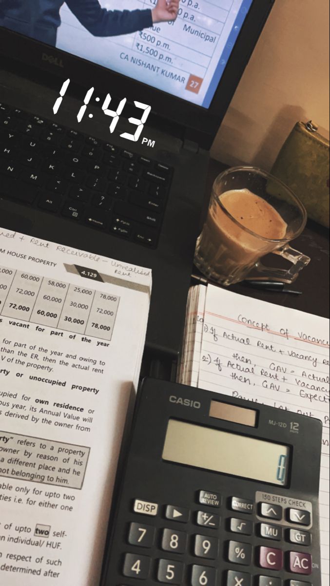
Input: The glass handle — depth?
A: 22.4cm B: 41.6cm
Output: B
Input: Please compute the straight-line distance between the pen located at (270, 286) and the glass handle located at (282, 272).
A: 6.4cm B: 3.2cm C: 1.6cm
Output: C
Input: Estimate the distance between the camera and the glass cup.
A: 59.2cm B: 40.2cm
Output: B
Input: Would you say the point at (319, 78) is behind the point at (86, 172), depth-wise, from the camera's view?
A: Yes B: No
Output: A
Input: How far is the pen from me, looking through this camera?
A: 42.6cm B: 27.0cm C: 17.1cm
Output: A
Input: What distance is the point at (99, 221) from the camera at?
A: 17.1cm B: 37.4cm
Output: B
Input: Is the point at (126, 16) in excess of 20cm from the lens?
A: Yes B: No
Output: A
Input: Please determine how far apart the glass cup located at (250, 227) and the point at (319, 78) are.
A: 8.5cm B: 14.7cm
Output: B
